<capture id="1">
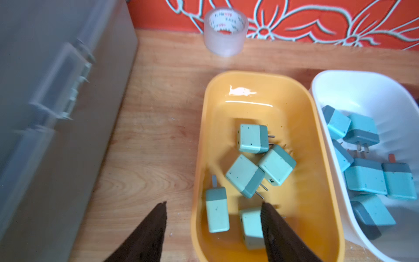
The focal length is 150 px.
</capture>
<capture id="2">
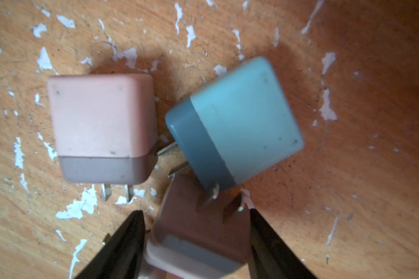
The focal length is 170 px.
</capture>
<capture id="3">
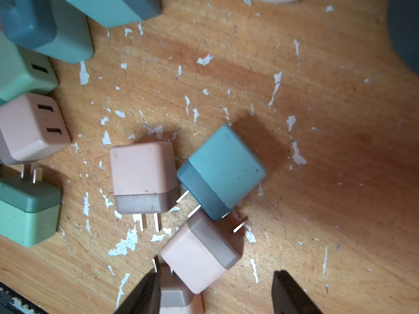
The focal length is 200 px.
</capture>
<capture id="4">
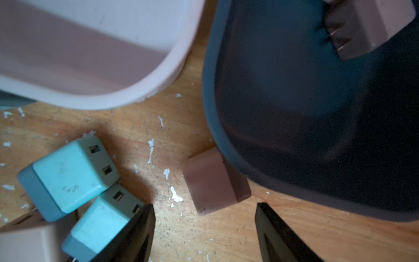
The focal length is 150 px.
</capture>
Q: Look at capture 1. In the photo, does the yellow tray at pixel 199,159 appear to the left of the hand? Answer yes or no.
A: Yes
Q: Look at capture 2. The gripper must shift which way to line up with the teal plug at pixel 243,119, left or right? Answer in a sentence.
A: The teal plug at pixel 243,119 is positioned to the gripper's right.
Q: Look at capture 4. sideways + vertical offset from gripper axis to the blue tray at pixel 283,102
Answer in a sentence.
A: The end effector points straight at the blue tray at pixel 283,102 after shifting 7.1cm right and 4.7cm up.
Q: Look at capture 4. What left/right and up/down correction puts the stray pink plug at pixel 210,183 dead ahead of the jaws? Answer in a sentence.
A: In the wrist camera view, aligning the jaws with the stray pink plug at pixel 210,183 takes a move of 0.4cm right and 0.3cm up.
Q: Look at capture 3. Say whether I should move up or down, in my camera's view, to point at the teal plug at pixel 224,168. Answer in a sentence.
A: The gripper, to aim squarely at the teal plug at pixel 224,168, must move in the image up.
